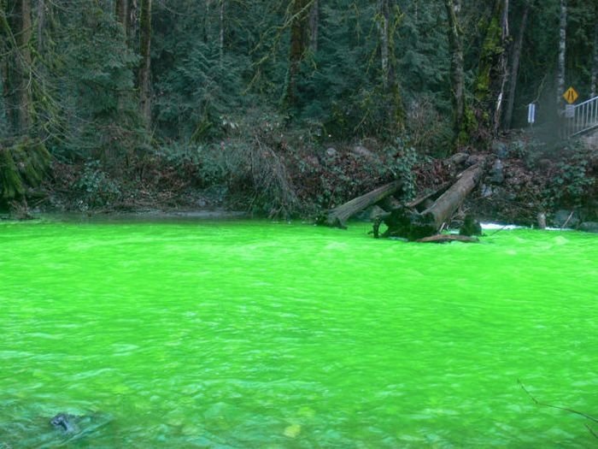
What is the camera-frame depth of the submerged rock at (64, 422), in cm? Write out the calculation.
Edges: (49, 422), (77, 428)
Physical size across the line of sight: about 11.9 cm
Apparent size = sqrt((77 - 49)^2 + (428 - 422)^2) = 29 px
Focal length: about 700 px
Distance from the camera = focal length * physical size / apparent size = 700 * 11.9 / 29 = 287.2 cm
